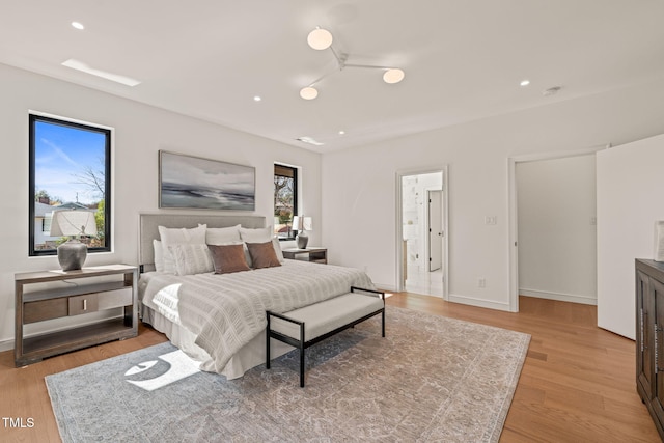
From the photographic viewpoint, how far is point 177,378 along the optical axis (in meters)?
2.27

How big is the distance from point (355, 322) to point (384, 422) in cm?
97

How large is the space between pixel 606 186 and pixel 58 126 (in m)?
5.94

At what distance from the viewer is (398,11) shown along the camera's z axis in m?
2.06

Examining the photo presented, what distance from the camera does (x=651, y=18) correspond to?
7.03 feet

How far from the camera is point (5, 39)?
2373 millimetres

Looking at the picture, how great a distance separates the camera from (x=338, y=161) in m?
5.88

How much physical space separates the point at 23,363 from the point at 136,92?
2.82m

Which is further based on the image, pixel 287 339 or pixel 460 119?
pixel 460 119

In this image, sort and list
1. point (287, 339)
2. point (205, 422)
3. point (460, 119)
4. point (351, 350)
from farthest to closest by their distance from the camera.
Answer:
point (460, 119), point (351, 350), point (287, 339), point (205, 422)

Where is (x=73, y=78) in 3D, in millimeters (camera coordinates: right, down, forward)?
(-2646, -1463, 3014)

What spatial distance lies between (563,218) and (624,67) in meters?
2.29

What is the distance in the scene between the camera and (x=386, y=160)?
519cm

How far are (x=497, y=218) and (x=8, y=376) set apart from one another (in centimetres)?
527

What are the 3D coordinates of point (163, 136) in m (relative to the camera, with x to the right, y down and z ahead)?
(-2.20, -1.11, 3.84)

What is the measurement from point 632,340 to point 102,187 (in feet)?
19.3

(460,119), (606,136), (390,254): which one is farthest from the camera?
(390,254)

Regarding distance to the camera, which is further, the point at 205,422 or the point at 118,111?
the point at 118,111

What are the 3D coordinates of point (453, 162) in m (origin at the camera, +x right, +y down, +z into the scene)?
(1.84, -0.89, 4.44)

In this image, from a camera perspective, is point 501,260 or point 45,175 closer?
point 45,175

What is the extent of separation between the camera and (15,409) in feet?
6.25

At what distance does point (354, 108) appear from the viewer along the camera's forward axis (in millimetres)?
3781

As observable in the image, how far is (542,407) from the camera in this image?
1938mm
